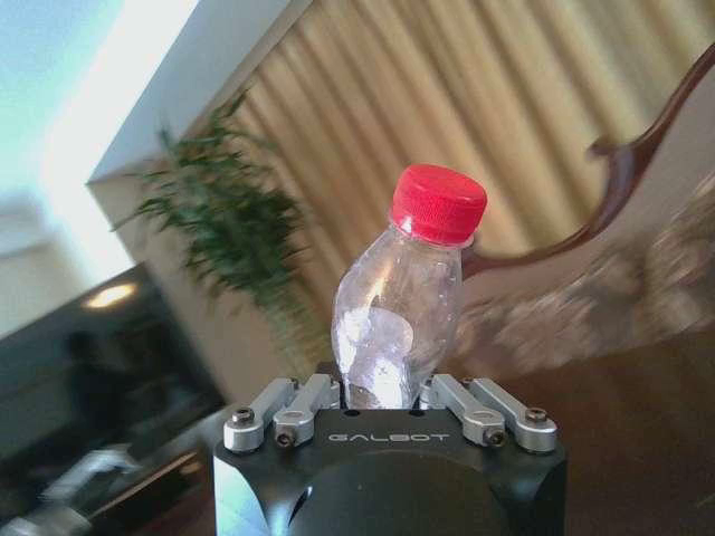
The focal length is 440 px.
Input: So how far away from us is point (241, 248) in this picture?
Options: 4.8 metres | 3.2 metres | 2.1 metres
Output: 2.1 metres
Input: Order point (211, 78) and point (690, 102) by distance to the camera: which is closest?
Options: point (690, 102) | point (211, 78)
Output: point (690, 102)
Input: If you stretched a string from point (423, 116) straight to point (211, 78), how long would it be?
Options: 1.2 metres | 2.3 metres | 4.5 metres
Output: 1.2 metres
Input: Work out how far point (256, 69) is from point (241, 248).
Options: 1.2 metres | 0.6 metres
Output: 1.2 metres
Input: Which sits further from the lens, point (536, 310) or point (423, 116)?
Options: point (536, 310) | point (423, 116)
Output: point (423, 116)
Input: In the actual world, point (690, 102) is how far from point (536, 310)?
Options: 1.4 metres | 0.8 metres
Output: 0.8 metres
